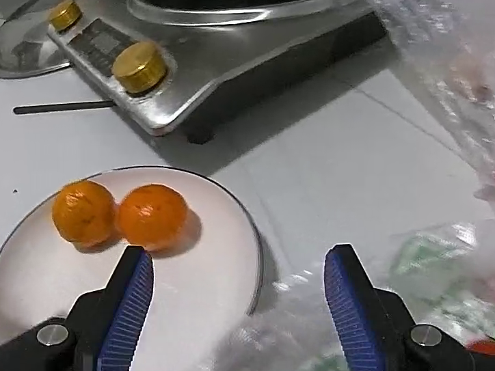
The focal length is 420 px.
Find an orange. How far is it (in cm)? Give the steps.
Pixel: (150, 219)
Opposite edges: (119, 203), (183, 228)
Apparent size = sqrt((183 - 119)**2 + (228 - 203)**2) = 69 px
Real size ~ 4.3 cm
Depth = focal length * real size / apparent size = 420 * 4.3 / 69 = 26.2 cm
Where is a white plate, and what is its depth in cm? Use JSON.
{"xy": [208, 283], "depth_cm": 24.3}
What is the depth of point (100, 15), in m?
0.447
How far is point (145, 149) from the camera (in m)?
0.371
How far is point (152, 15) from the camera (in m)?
0.392
